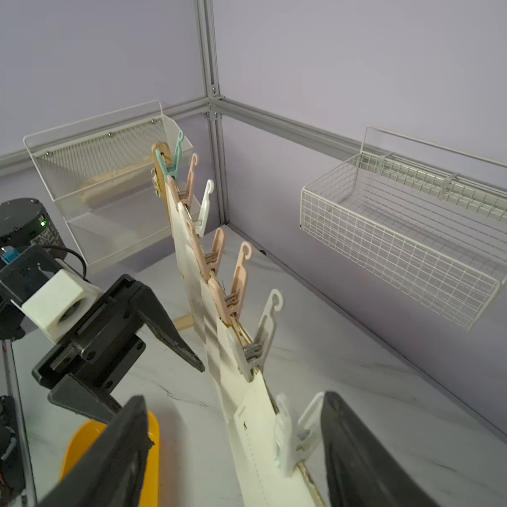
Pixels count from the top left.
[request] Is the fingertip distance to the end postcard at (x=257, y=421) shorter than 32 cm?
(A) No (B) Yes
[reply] (B)
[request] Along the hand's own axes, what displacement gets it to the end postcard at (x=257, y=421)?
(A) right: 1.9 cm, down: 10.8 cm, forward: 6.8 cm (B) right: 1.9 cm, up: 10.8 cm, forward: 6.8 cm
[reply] (A)
